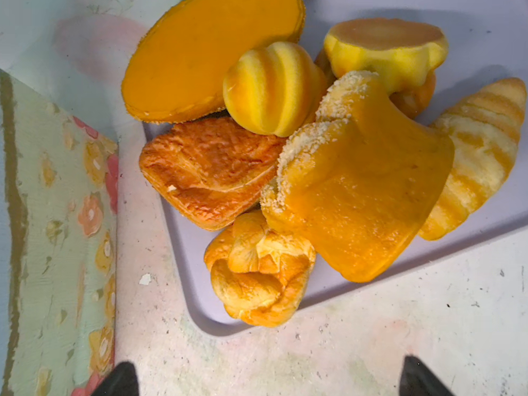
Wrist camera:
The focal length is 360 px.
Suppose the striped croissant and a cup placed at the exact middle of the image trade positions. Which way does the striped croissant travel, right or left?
left
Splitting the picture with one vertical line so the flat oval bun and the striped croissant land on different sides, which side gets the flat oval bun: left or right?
left
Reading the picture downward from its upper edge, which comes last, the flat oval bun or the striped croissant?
the striped croissant
